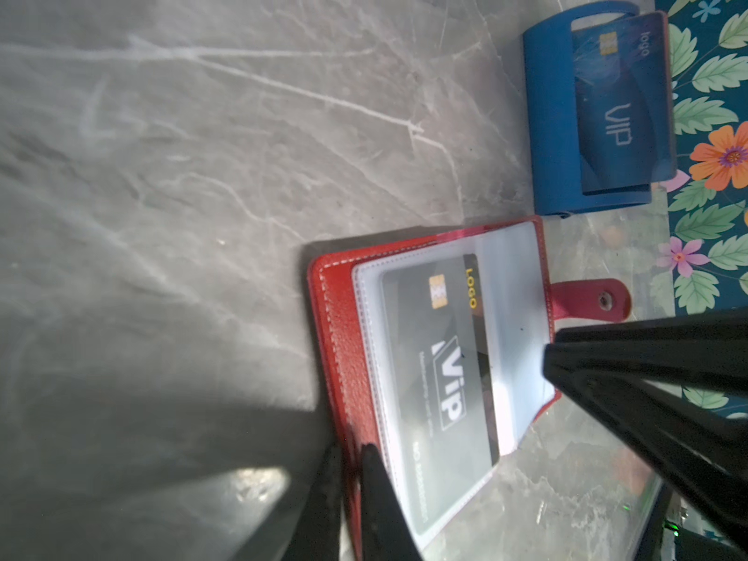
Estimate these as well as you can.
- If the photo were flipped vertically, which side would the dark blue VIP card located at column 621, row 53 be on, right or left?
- right
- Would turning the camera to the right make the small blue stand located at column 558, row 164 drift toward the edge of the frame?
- no
